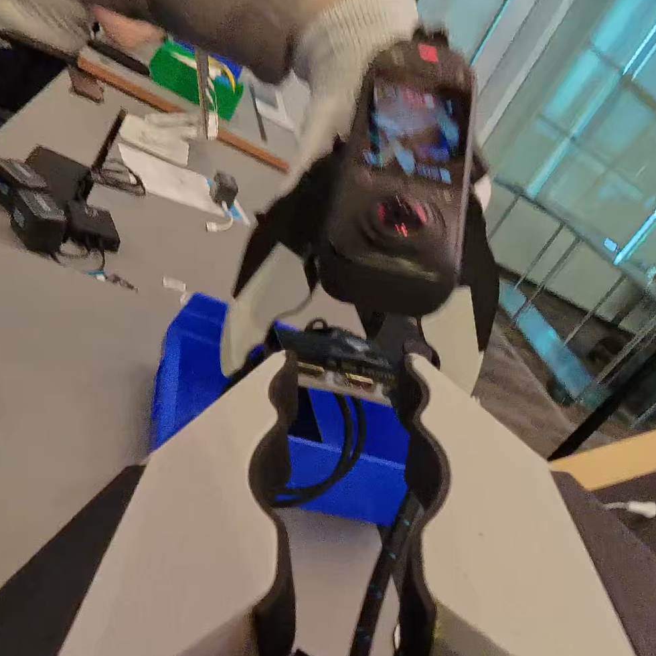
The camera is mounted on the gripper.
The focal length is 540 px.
Question: In terms of depth, which comes first from the camera: the spot at pixel (254, 177) or the spot at pixel (444, 355)?
Answer: spot at pixel (444, 355)

Question: In terms of depth, which comes first from the camera: the switch at (336, 355) or the spot at pixel (122, 576)?
Answer: spot at pixel (122, 576)

Question: In terms of depth, which comes first from the camera: the spot at pixel (342, 333) or the spot at pixel (422, 638)?
Answer: spot at pixel (422, 638)

Question: In terms of depth, which comes first from the camera: the spot at pixel (343, 82) or the spot at pixel (529, 25)?
Answer: spot at pixel (343, 82)

Question: Calculate the distance from the switch at (336, 355) to the spot at pixel (342, 333). Give it in cm. Number only.
Answer: 2.4

